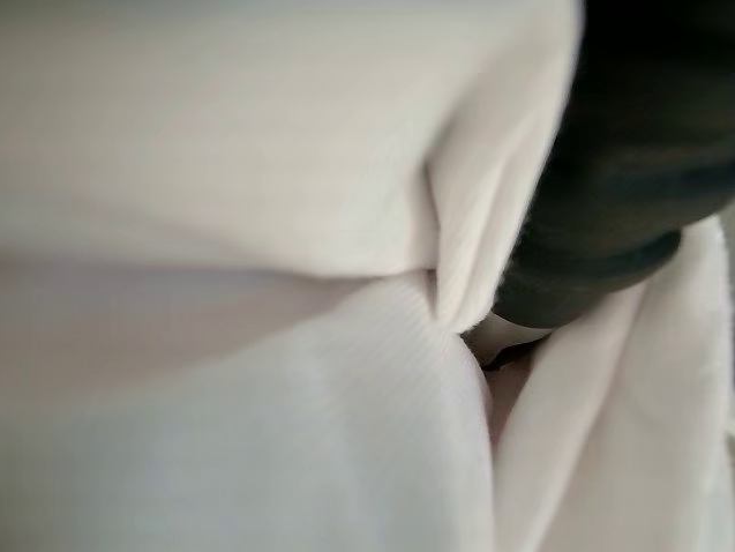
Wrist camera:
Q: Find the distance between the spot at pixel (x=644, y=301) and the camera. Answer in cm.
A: 7.5cm
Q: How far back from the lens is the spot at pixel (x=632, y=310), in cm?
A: 7.6cm
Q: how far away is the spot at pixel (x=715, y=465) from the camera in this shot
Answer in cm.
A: 6.7cm
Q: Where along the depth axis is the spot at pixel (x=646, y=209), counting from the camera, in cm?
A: 5.6cm
